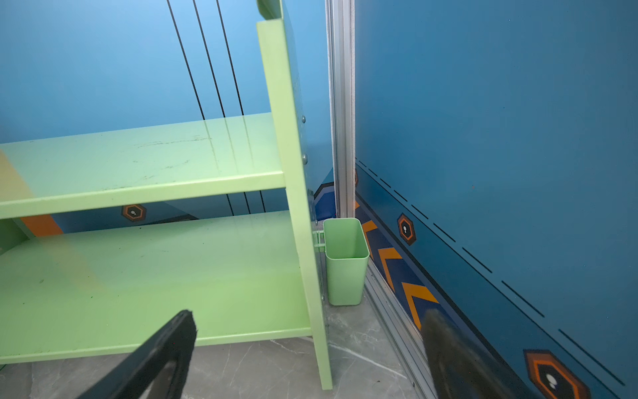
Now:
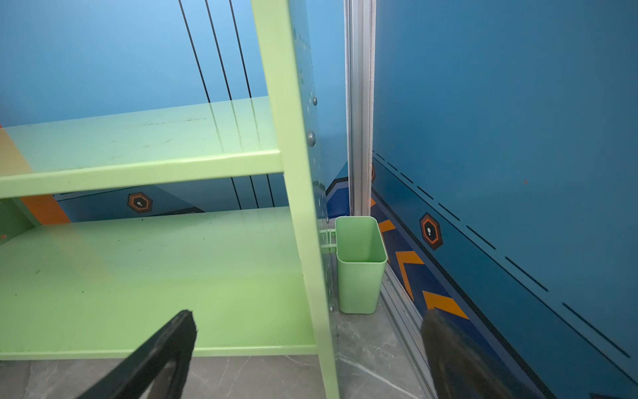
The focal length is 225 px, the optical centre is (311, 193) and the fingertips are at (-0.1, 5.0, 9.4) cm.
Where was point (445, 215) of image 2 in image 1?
[417, 215]
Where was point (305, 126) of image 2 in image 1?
[301, 149]
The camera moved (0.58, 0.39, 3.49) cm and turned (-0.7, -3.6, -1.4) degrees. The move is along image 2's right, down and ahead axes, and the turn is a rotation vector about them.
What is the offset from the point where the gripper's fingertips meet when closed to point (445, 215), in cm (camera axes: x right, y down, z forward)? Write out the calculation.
In image 1: (417, 215)
Lens distortion: small
With the camera's turn undone = (417, 215) rotated by (0.7, 3.6, 1.4) degrees = (434, 216)
Shift in x = 434 − 445 = -11 px
Pixels from centre = 434 − 311 = 123 px
Depth = (focal length × move right − pixels from centre × move ahead) / shift = (225 × 0.58 − 123 × 3.49) / (-11) = (130.5 − 429.27) / (-11) = -298.77 / (-11) = 27.2 cm
Right of the camera ≈ 16.2 cm
Down from the camera ≈ 2.5 cm
From the fingertips = (right, down, depth) − fingertips = (16.2, 2.5, 27.2) − (-0.1, 5.0, 9.4) = (16.3, -2.5, 17.8) cm
Between the fingers? no
